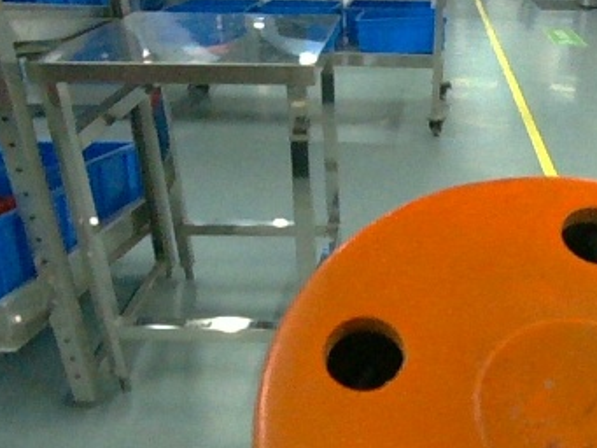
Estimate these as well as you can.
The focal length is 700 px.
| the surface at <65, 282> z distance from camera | 158.1cm |
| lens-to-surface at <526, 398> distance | 7.4cm |
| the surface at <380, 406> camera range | 7.7cm |
